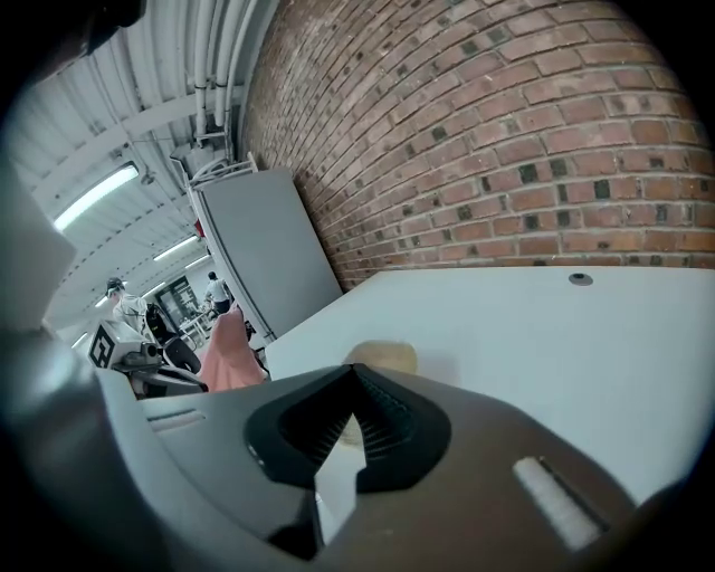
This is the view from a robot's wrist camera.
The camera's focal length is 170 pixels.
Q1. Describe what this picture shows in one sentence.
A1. A wide-angle view from a gripper shows a pale tan object on a white table beside a brick wall, with a tall grey cabinet and people in a workspace in the background.

Q2. Given the point at (382, 358) and the point at (318, 184), return the one farther from the camera.
A2. The point at (318, 184)

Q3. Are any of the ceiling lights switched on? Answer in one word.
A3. Yes

Q4. Is the point at (473, 159) nearer to the camera than the point at (221, 254), or the other way round?
A4. The point at (473, 159)

Q5. I'd like the distance from the camera to the point at (404, 173). Use centimetres.
A5. 48.8 cm

Q6. Give the 3D distance separating the point at (473, 159) and the point at (382, 358). Use centimetres.
A6. 52.0 cm

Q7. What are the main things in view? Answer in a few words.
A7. Gripper, table, wall, cabinet, people, ceiling lights, pink cloth

